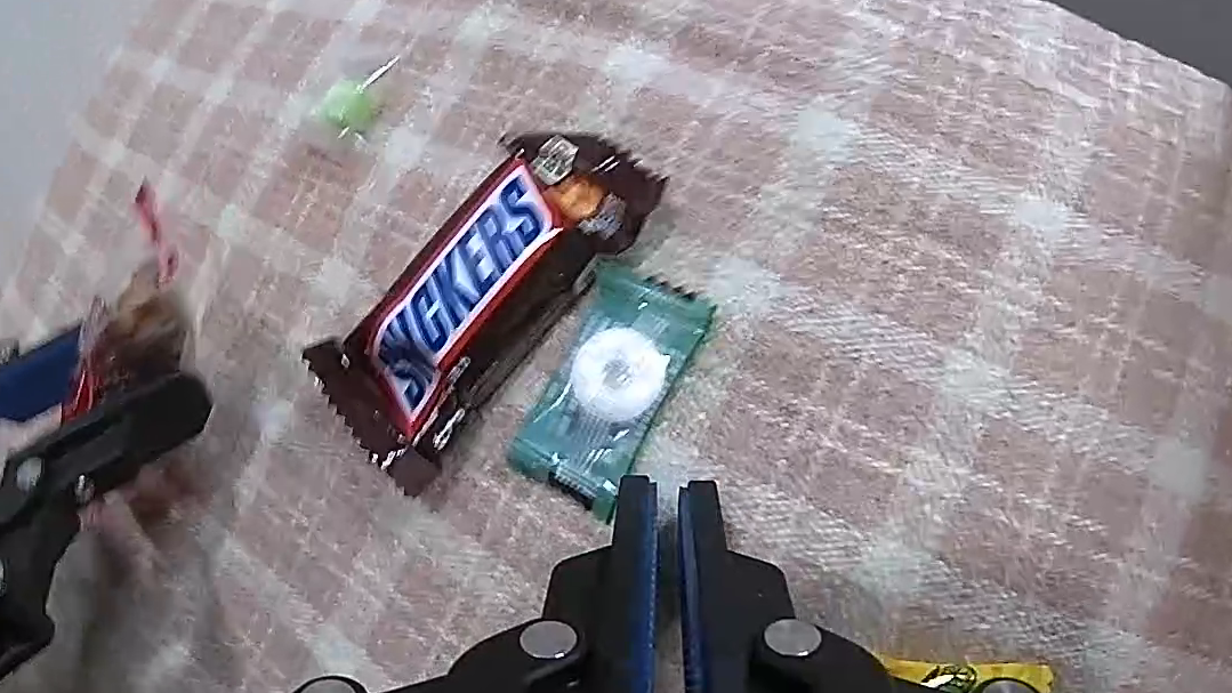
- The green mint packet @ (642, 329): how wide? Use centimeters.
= 2
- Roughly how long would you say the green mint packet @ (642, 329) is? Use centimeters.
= 5
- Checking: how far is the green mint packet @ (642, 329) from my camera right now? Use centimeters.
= 14
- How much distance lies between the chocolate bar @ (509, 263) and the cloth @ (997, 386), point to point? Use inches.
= 4
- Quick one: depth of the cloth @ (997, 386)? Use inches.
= 5
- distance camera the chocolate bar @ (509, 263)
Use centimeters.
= 13
